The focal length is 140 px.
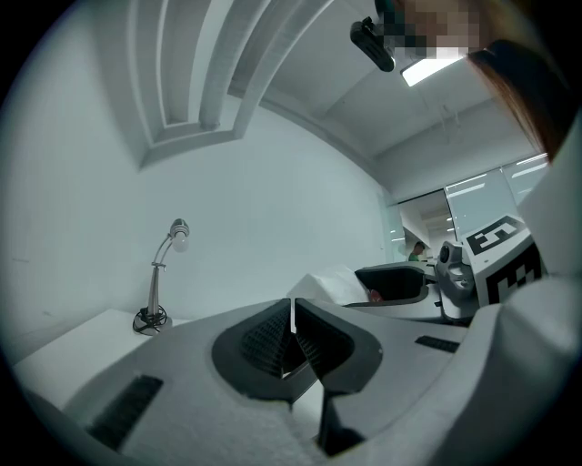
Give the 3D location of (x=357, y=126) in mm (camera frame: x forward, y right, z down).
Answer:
(2000, 1203, -1935)

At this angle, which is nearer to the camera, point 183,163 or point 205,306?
point 205,306

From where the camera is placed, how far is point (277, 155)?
37.97 inches

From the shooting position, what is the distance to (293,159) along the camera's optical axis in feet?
3.41

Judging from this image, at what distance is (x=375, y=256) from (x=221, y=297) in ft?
5.11

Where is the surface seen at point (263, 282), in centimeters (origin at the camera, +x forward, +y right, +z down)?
(72.7, -15.9, 28.2)

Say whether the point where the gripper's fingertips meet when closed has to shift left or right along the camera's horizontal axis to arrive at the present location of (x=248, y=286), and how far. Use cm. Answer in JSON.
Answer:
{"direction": "left", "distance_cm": 23.7}

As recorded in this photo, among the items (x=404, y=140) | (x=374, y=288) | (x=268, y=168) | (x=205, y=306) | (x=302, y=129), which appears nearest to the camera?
(x=374, y=288)

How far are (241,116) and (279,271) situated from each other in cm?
98.0

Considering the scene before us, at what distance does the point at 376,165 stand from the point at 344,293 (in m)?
3.25

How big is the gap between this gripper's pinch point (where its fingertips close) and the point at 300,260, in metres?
0.79

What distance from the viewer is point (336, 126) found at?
1926 mm

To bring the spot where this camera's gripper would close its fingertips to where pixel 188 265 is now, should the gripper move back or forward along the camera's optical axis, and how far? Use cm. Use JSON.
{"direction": "forward", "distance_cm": 44.3}

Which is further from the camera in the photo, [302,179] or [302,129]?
[302,129]

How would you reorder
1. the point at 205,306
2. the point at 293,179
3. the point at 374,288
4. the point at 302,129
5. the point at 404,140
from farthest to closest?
the point at 404,140, the point at 302,129, the point at 293,179, the point at 205,306, the point at 374,288

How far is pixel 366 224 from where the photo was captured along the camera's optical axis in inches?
56.67

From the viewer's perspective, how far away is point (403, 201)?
86.05 inches

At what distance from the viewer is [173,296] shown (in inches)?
18.99

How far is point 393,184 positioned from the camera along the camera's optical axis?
2302mm

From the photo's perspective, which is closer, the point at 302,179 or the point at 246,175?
the point at 246,175

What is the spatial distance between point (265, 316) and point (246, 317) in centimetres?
1.1

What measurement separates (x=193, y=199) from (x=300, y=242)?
68.6cm

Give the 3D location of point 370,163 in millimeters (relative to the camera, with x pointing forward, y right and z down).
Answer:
(2335, 1553, -1355)

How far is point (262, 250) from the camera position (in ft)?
2.50

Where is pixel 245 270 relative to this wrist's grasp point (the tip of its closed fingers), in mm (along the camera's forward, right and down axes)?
(580, -255, 152)

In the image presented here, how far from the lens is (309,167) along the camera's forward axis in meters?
1.12

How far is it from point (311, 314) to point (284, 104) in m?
2.16
